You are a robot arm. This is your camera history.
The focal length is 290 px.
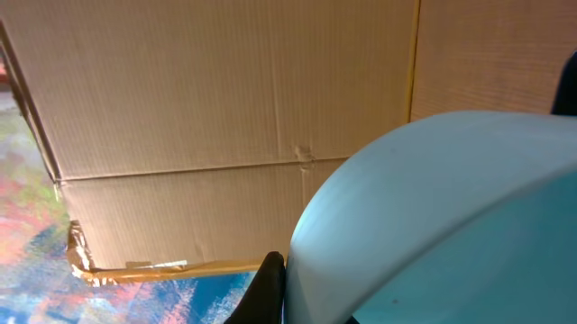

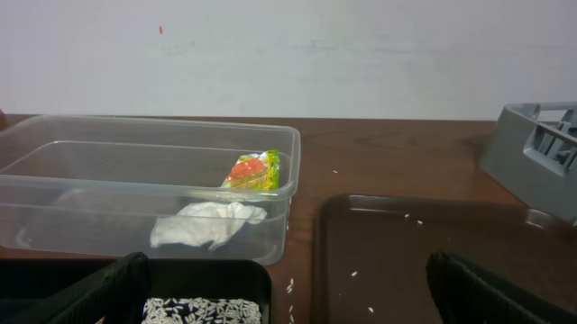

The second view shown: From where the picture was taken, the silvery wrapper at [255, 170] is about 324 mm away.
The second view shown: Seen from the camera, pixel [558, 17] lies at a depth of 536 mm.
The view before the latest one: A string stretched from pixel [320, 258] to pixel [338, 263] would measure 6 mm.
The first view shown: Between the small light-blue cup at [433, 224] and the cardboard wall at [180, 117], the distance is 463 mm.
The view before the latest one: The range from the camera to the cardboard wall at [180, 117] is 462 mm.
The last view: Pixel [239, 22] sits 522 mm from the camera.
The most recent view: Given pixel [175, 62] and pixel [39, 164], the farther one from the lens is pixel [175, 62].
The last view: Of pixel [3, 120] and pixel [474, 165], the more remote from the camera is pixel [3, 120].
